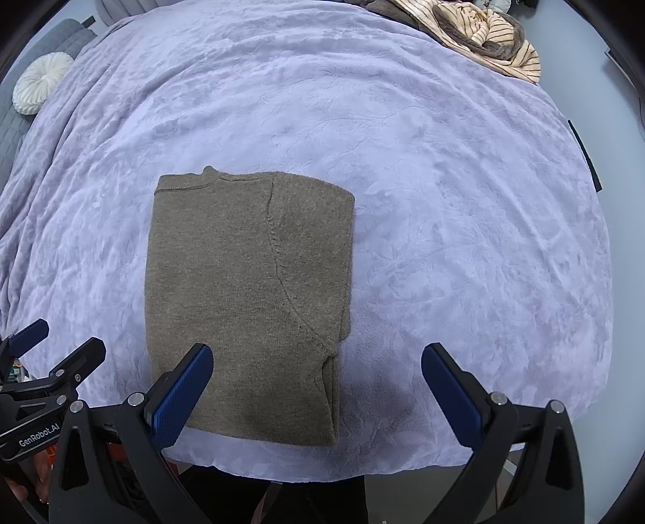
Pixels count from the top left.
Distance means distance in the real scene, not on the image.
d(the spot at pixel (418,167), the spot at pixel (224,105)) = 30.4 cm
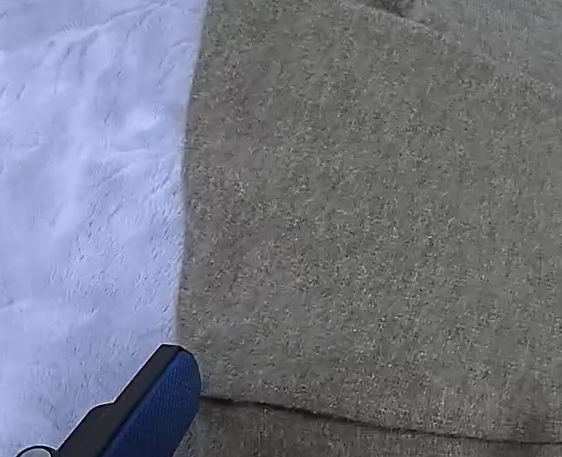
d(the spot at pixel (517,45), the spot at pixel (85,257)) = 19.0 cm
